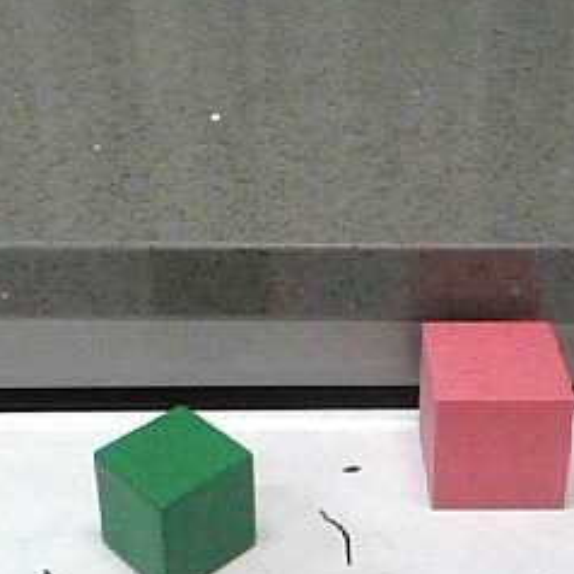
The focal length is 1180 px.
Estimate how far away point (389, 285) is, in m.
0.558
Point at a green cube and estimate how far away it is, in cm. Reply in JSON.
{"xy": [174, 481], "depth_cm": 47.2}
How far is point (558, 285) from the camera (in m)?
0.556
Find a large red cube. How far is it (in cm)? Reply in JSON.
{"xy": [495, 387], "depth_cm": 50.7}
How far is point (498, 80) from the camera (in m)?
0.731
